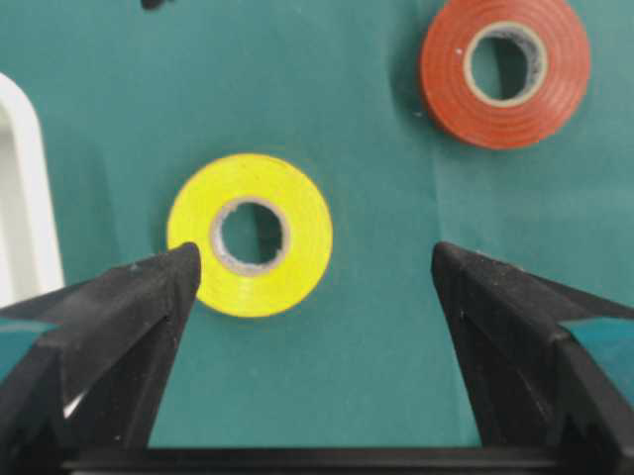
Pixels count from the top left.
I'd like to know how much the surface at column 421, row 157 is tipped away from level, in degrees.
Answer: Approx. 0°.
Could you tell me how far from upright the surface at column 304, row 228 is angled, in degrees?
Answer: Approx. 89°.
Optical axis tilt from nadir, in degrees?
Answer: Approx. 5°.
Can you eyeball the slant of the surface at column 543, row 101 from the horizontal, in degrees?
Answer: Approx. 1°.
